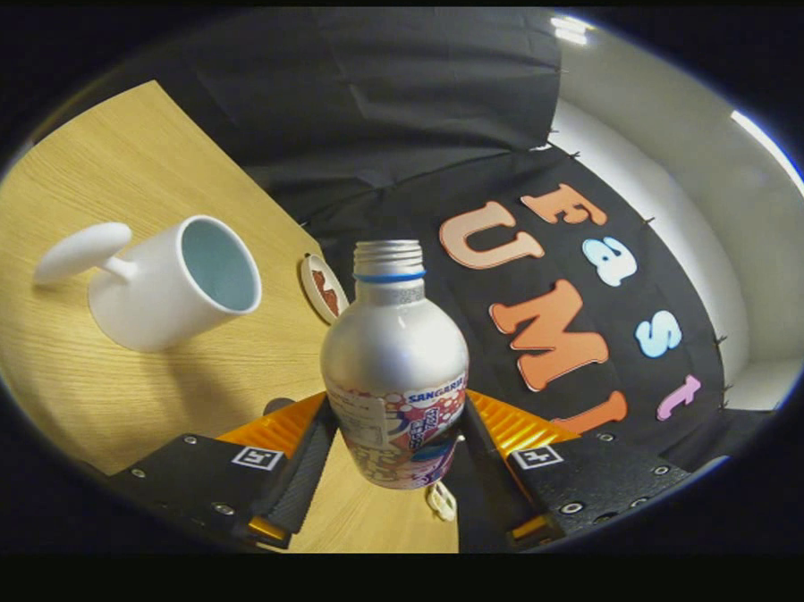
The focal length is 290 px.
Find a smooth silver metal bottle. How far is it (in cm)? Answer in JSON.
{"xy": [394, 379], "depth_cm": 10.1}
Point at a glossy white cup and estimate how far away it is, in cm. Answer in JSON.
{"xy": [173, 286], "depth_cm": 11.8}
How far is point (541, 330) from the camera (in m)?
0.761
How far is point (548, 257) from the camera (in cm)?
82.2
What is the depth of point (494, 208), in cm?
90.6
